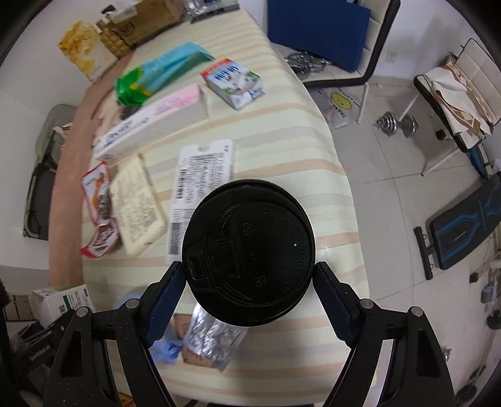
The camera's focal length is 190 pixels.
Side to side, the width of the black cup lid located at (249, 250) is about 86 millimeters.
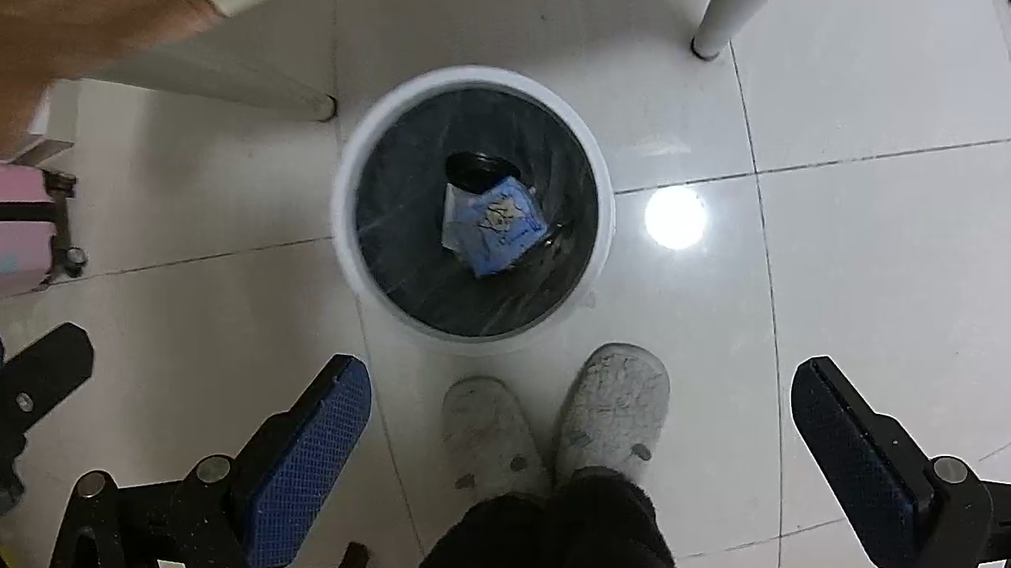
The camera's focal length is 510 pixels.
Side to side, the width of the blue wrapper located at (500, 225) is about 105 millimeters.
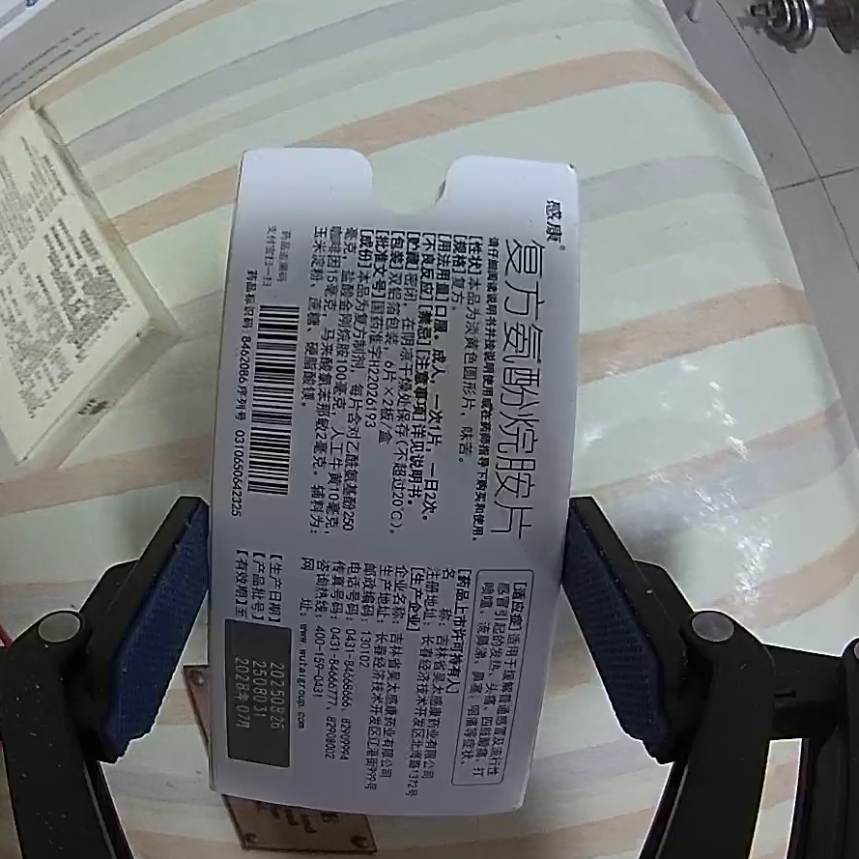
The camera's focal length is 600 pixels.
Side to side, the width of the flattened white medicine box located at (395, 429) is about 69 millimeters.
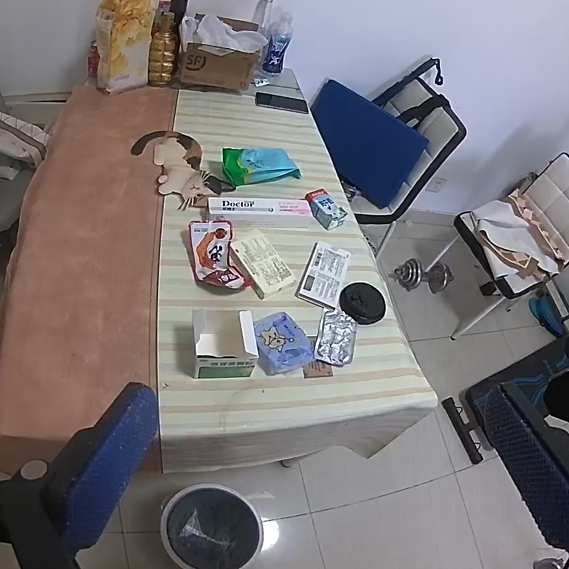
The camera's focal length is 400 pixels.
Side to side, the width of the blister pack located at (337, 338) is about 68 millimeters.
